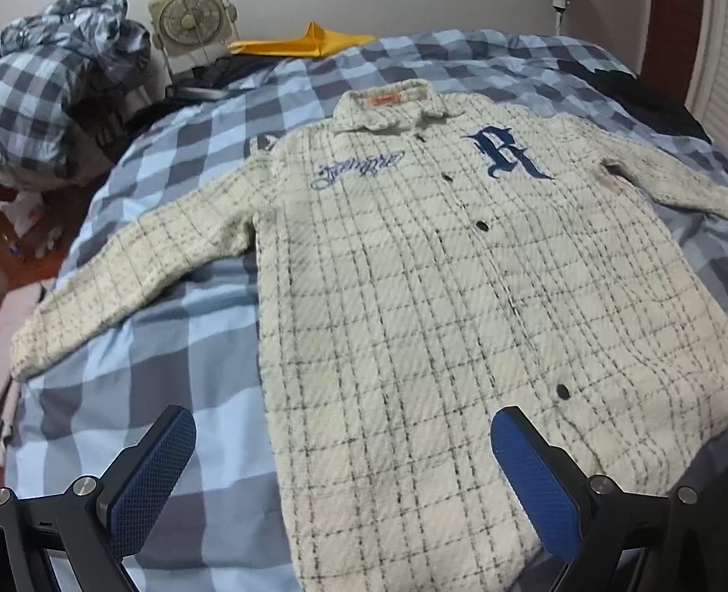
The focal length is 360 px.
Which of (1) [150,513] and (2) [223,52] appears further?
(2) [223,52]

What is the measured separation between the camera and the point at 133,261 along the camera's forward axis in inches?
16.04

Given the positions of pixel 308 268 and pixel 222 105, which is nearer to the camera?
pixel 308 268

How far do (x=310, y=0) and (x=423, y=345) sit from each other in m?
2.091

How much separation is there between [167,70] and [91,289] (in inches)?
70.07

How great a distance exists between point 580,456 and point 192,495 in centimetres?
31.7

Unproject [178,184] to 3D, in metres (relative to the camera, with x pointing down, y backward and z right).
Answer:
(-0.198, -0.538, -0.322)

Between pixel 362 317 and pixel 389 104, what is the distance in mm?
472

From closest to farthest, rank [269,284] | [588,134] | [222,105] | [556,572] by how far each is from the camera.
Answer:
1. [556,572]
2. [269,284]
3. [588,134]
4. [222,105]

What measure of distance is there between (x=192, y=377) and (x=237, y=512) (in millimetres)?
140

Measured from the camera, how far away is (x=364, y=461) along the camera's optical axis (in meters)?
0.248

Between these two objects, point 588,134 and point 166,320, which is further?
point 588,134

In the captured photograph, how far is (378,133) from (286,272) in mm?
309

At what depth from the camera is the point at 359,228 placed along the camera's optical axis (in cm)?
39.2

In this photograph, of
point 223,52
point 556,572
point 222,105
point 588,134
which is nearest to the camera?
point 556,572

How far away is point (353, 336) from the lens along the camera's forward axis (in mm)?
312

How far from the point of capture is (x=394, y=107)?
22.68 inches

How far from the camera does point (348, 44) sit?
0.800m

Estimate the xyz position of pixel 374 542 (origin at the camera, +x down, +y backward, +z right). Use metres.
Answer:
(0.177, -0.212, 0.010)

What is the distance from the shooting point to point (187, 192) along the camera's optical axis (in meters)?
0.512

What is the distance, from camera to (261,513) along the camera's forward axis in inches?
9.14

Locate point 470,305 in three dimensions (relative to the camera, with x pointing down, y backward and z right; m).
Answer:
(0.009, -0.320, 0.099)

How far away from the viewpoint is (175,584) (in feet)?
0.618
